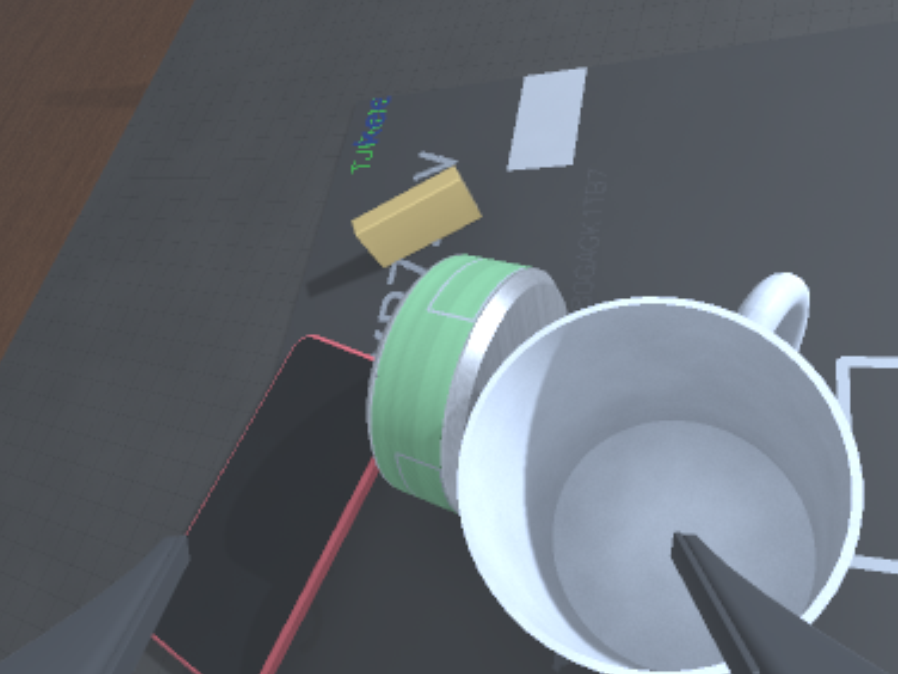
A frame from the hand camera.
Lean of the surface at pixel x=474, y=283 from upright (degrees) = 60
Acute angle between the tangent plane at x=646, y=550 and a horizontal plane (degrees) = 0
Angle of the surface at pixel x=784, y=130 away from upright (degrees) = 90
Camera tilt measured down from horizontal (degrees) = 56
